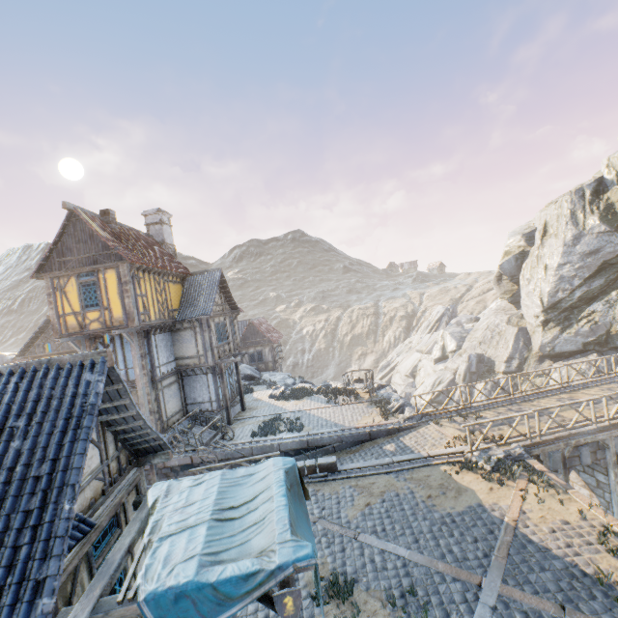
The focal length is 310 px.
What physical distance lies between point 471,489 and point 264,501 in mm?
7710

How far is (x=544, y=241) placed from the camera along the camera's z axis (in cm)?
2945

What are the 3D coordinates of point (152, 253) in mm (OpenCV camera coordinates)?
(-9141, -3234, 18000)

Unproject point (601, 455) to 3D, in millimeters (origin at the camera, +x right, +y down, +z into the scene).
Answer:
(11920, 5970, 12609)

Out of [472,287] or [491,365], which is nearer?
[491,365]

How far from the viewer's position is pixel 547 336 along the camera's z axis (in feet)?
90.8

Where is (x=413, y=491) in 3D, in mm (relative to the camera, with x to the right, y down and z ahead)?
(3520, 6149, 10383)

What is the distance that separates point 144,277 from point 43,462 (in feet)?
42.0

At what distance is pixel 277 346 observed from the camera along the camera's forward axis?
124 ft

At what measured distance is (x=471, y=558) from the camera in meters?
7.57

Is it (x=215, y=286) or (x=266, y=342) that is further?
(x=266, y=342)

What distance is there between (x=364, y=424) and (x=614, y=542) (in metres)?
9.72

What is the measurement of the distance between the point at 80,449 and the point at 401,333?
197ft

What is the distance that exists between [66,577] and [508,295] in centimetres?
4470

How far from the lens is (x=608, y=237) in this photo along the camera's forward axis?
23438 millimetres

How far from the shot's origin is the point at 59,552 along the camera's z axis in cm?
379

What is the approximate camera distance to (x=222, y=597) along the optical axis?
4340mm

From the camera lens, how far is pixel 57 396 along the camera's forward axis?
16.5 ft

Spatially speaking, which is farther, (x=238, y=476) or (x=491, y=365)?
(x=491, y=365)

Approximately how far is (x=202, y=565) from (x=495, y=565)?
689 centimetres

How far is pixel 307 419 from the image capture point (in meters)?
18.4

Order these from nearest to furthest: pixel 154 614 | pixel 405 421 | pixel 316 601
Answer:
pixel 154 614, pixel 316 601, pixel 405 421

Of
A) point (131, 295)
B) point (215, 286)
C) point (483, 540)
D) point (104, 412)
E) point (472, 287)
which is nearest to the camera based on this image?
point (104, 412)
